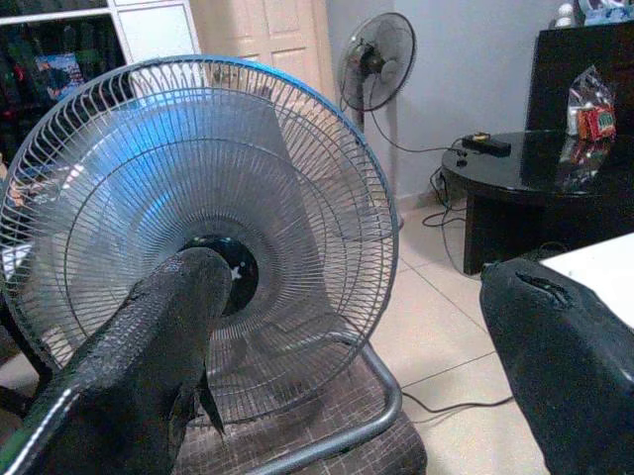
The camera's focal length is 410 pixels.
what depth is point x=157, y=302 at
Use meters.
About 0.071 meters.
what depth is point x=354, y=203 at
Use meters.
About 0.423 meters.
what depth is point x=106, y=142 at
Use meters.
About 0.355 meters.
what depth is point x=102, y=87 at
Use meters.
About 0.350 meters.
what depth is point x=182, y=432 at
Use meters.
About 0.077 meters.
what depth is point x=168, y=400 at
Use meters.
About 0.069 meters.
